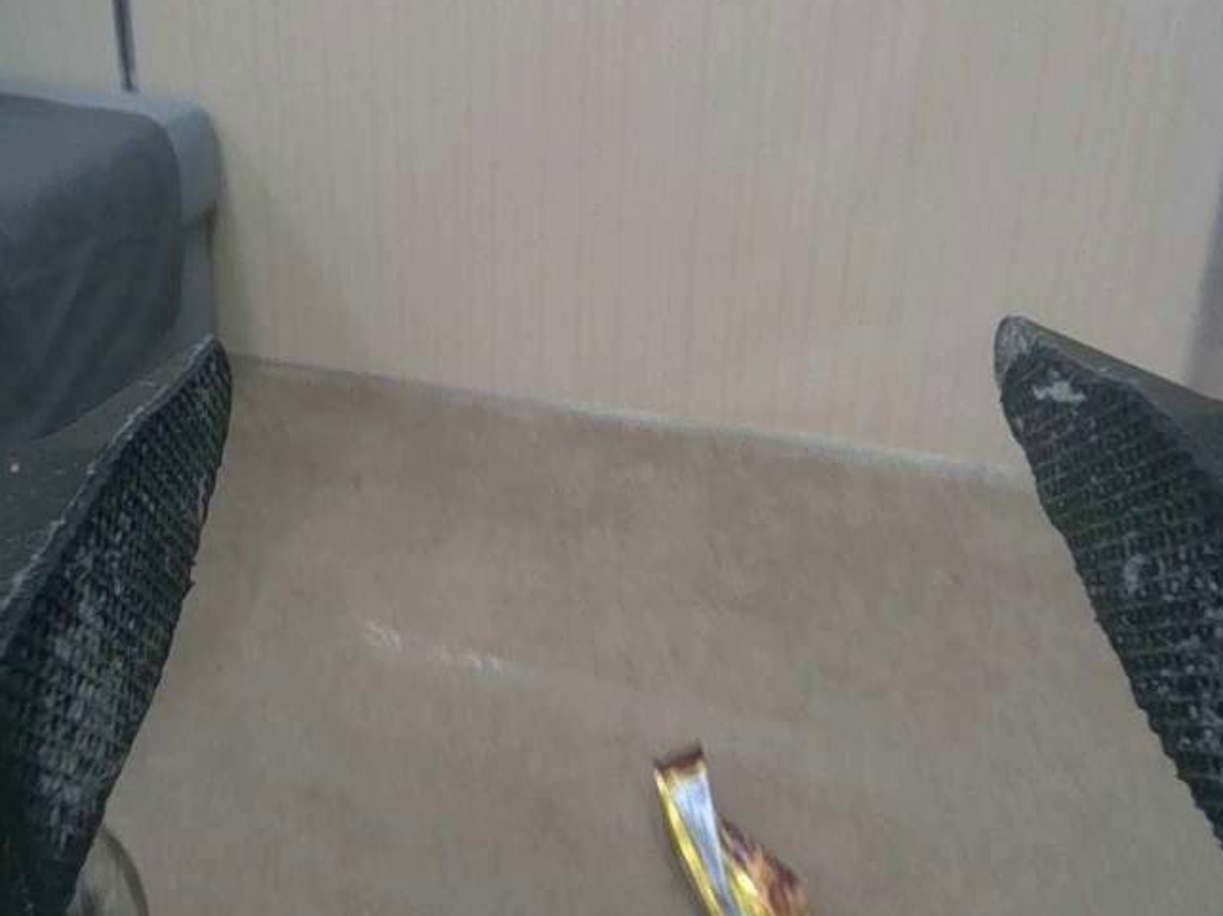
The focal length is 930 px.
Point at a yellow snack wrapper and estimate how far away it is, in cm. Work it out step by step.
Position in the image: (753, 896)
Edge pixels: (694, 887), (762, 848)
Size in the image = sqrt((762 - 694)^2 + (887 - 848)^2) = 78 px
Real size: about 5.5 cm
Distance = focal length * real size / size in the image = 930 * 5.5 / 78 = 65.6 cm
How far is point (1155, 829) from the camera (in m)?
0.733
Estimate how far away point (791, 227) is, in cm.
111.2
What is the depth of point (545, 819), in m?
0.732
